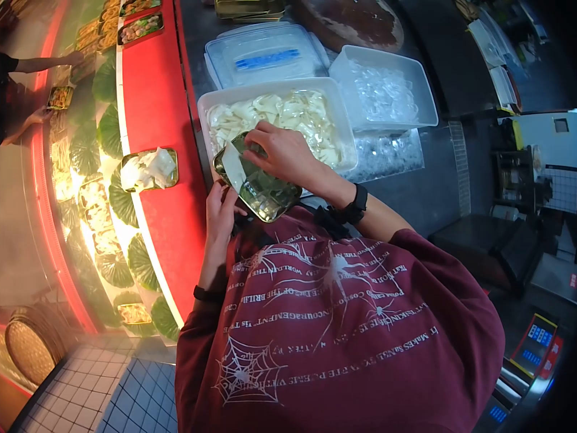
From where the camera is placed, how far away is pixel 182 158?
0.544 meters

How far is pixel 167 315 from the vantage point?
74.4 cm

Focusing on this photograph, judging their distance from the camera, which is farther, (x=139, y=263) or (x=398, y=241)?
(x=139, y=263)

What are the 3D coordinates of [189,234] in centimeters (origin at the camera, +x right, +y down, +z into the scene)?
(-27.4, 5.2, 57.6)

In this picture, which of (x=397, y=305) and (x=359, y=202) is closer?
(x=397, y=305)

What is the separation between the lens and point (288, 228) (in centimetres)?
44.9

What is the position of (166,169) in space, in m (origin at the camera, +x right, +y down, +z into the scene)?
(-0.308, -0.121, 0.495)

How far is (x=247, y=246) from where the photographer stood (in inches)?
17.86

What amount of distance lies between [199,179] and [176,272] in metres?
0.283

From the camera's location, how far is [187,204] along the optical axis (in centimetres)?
56.4

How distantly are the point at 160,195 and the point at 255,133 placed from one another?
363 mm

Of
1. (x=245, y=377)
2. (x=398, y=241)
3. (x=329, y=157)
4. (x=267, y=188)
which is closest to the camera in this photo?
(x=245, y=377)

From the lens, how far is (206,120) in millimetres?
485

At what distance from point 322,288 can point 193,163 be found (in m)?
0.473

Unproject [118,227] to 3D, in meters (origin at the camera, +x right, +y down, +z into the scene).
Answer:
(-0.626, 0.044, 0.645)

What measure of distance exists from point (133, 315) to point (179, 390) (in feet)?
2.632

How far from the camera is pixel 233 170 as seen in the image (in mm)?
396

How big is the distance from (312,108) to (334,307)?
48.8 centimetres

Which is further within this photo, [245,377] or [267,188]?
[267,188]

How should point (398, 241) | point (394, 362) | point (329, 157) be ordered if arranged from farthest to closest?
point (329, 157) → point (398, 241) → point (394, 362)

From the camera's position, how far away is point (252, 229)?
19.46 inches

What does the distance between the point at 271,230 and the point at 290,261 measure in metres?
0.145

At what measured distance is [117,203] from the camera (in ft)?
2.086
